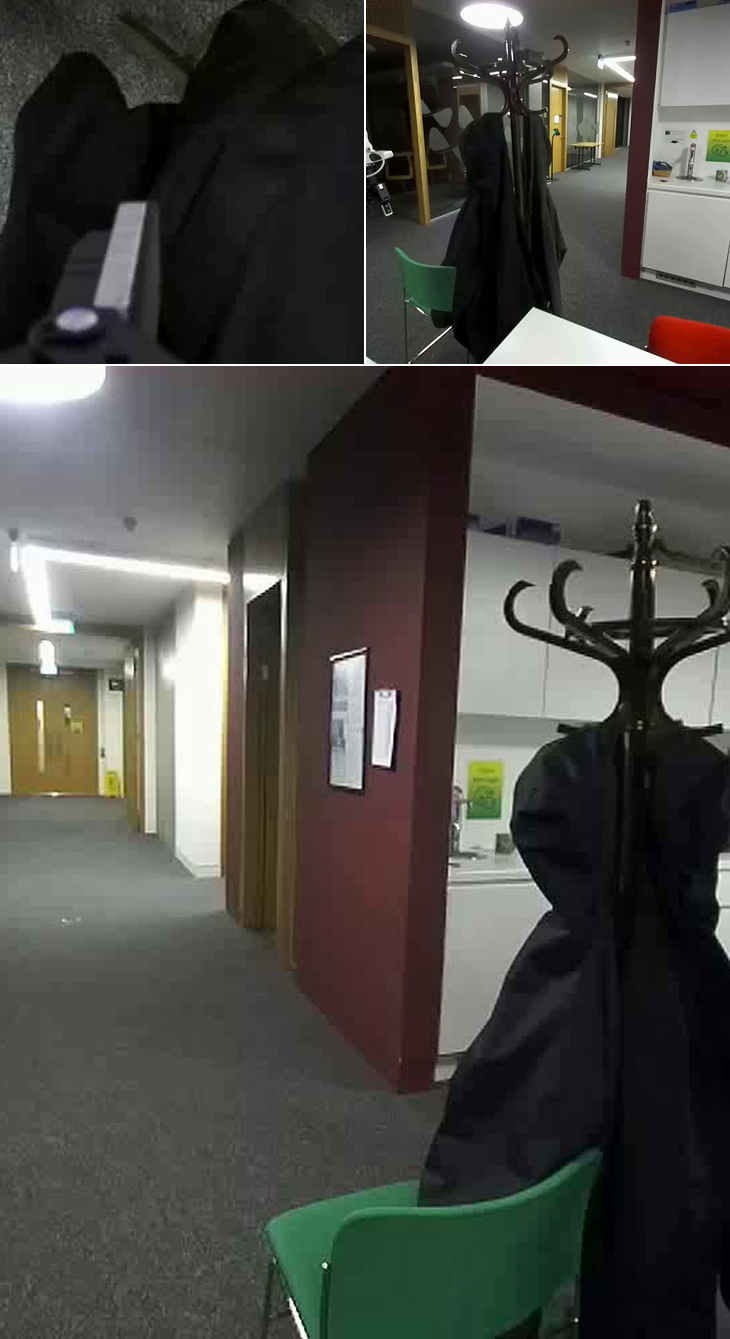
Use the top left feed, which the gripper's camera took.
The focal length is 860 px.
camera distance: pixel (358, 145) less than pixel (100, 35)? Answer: yes
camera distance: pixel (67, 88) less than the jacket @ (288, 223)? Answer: no
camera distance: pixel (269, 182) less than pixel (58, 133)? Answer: yes
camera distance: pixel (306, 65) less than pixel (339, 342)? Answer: no
